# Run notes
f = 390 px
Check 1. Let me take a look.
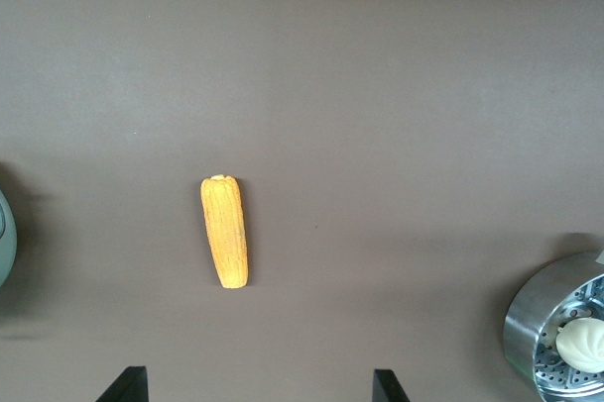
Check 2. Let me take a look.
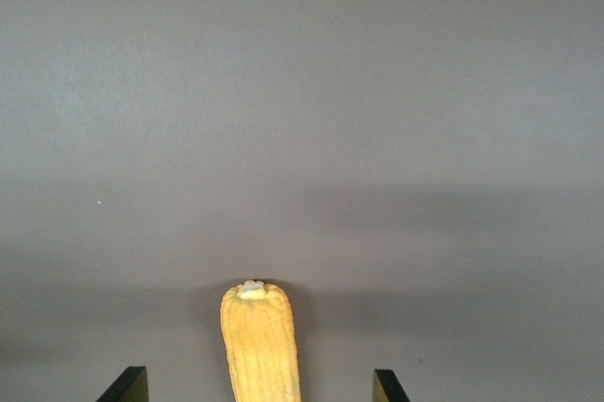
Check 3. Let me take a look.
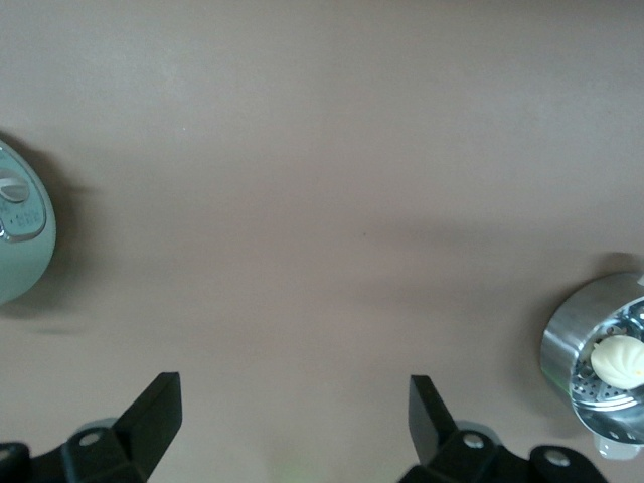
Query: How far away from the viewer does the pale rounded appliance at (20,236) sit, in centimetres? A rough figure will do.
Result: 44
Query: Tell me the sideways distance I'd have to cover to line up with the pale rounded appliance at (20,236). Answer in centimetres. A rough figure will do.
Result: 34 to the left
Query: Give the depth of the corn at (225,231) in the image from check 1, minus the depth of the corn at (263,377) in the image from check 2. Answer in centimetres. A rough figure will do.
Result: 24
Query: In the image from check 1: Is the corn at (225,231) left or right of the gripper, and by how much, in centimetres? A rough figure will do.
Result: 7 to the left
